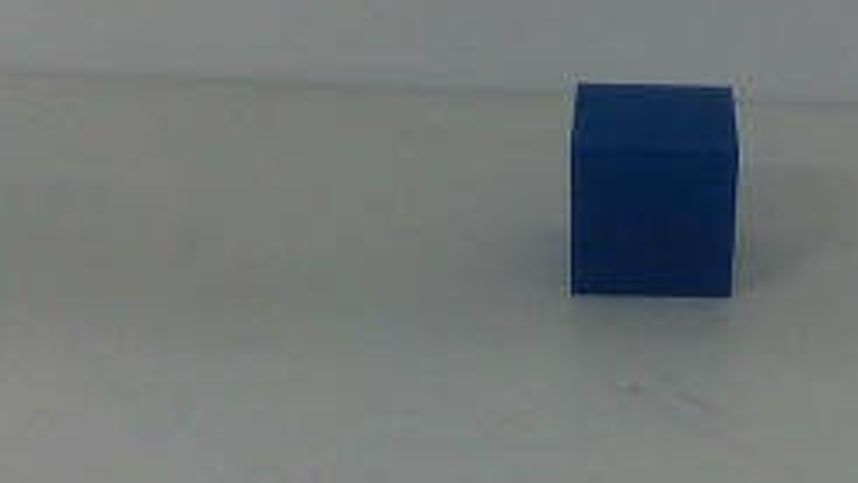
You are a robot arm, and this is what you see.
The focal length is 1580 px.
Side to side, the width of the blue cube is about 5 centimetres.
